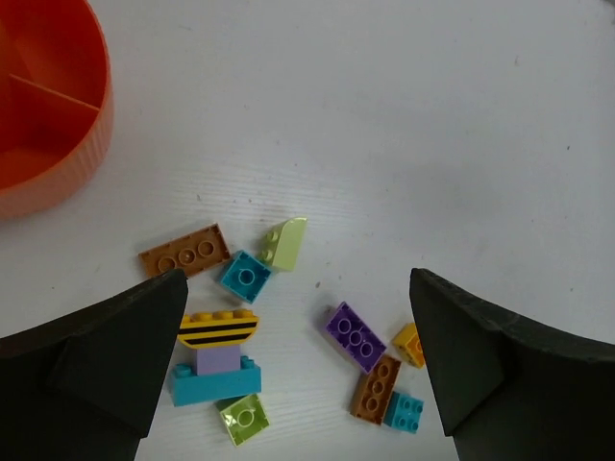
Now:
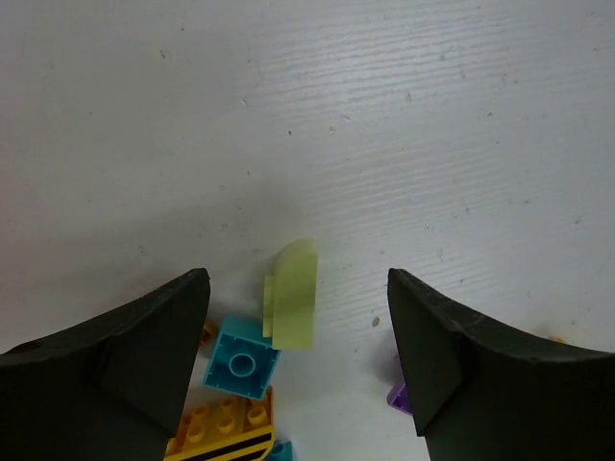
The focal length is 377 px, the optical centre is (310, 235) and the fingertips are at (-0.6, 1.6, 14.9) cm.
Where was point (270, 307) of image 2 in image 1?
[276, 243]
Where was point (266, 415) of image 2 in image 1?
[252, 313]
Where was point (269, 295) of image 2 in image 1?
[276, 236]
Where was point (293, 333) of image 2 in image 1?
[286, 259]
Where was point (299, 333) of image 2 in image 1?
[289, 260]
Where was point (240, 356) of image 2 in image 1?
[247, 271]
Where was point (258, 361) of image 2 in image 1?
[256, 277]
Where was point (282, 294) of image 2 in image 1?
[284, 237]
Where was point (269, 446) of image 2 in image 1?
[253, 331]
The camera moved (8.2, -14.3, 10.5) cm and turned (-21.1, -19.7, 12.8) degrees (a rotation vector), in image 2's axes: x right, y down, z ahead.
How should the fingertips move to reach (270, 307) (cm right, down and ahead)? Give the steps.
Match in image 1: (276, 243)
Lens distortion: small
Corrected for the turn = (276, 243) rotated by (21.1, 19.7, -12.8) degrees = (396, 89)
Shift in y = 89 - 307 = -218 px
Pixels from centre = 89 - 235 = -146 px
Depth = (focal length * move down - pixels from centre * move ahead) / shift = (377 * (-14.3) - (-146) * 10.5) / (-218) = (-5391.1 - (-1533)) / (-218) = -3858.1 / (-218) = 17.7 cm
Right of the camera = (x - centre x) * depth / focal length = (270 - 310) * 17.7 / 377 = -1.9 cm
Down from the camera = (y - centre y) * depth / focal length = (307 - 235) * 17.7 / 377 = 3.4 cm
From the fingertips = (right, down, depth) - fingertips = (-1.9, 3.4, 17.7) - (-0.6, 1.6, 14.9) = (-1.3, 1.8, 2.8) cm
Between the fingers? no
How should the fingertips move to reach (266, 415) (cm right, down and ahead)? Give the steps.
Match in image 1: (252, 313)
Lens distortion: small
Corrected for the turn = (252, 313) rotated by (21.1, 19.7, -12.8) degrees = (386, 168)
Shift in y = 168 - 415 = -247 px
Pixels from centre = 168 - 235 = -67 px
Depth = (focal length * move down - pixels from centre * move ahead) / shift = (377 * (-14.3) - (-67) * 10.5) / (-247) = (-5391.1 - (-703.5)) / (-247) = -4687.6 / (-247) = 19.0 cm
Right of the camera = (x - centre x) * depth / focal length = (266 - 310) * 19.0 / 377 = -2.2 cm
Down from the camera = (y - centre y) * depth / focal length = (415 - 235) * 19.0 / 377 = 9.1 cm
From the fingertips = (right, down, depth) - fingertips = (-2.2, 9.1, 19.0) - (-0.6, 1.6, 14.9) = (-1.6, 7.5, 4.1) cm
Between the fingers? no
